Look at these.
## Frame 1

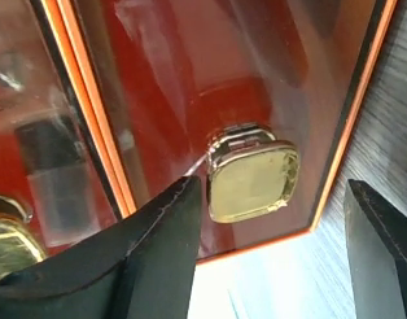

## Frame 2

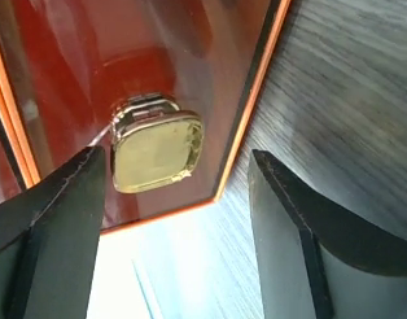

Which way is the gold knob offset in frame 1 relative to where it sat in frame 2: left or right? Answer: Right.
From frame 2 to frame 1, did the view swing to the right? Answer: No.
